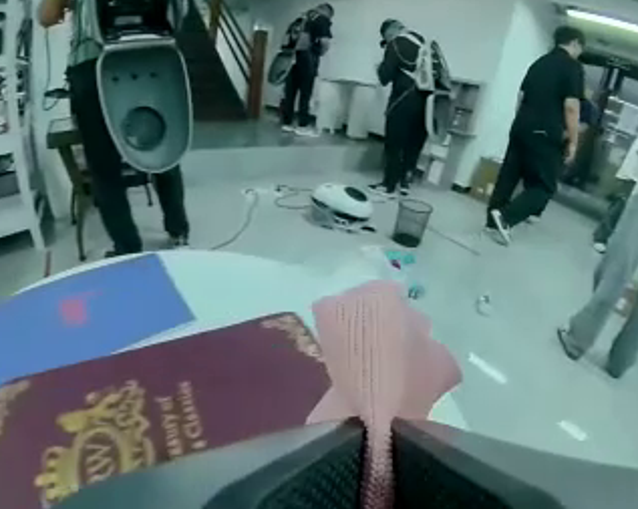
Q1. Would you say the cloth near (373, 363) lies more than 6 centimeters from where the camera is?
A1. Yes

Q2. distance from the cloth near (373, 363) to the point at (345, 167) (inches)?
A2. Straight line: 133.2 inches.

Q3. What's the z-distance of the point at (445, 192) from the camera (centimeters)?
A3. The depth is 319.3 centimeters.

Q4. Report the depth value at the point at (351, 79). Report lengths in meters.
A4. Depth: 3.914 meters.

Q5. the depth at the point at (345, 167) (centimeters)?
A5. I'd say 331.9 centimeters.

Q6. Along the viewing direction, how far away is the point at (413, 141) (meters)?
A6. Roughly 2.570 meters from the viewpoint.

